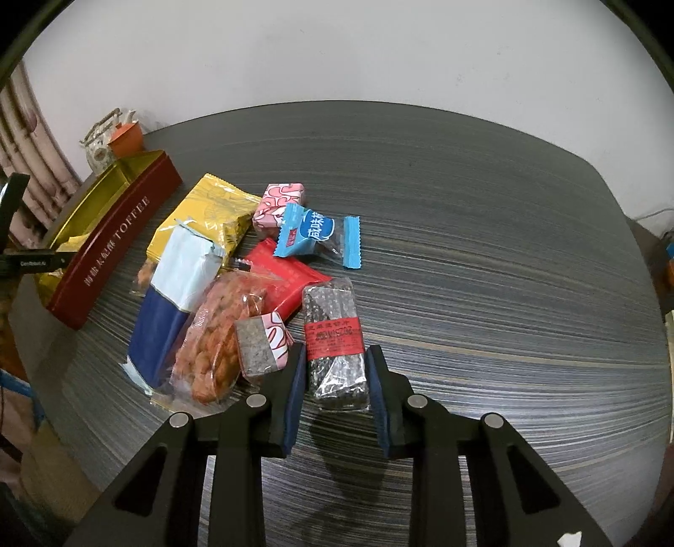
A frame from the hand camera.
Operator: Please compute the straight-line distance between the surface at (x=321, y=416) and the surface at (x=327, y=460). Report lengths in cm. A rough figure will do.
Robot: Just about 3 centimeters.
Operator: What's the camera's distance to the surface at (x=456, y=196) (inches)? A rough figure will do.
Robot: I'd estimate 8 inches.
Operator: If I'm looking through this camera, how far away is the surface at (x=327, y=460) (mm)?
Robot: Estimated at 119 millimeters.
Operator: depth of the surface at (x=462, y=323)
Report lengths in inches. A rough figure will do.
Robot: It's roughly 6 inches from the lens.
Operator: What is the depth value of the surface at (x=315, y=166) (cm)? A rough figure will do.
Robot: Roughly 25 centimeters from the viewpoint.
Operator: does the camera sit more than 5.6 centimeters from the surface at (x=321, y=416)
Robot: Yes
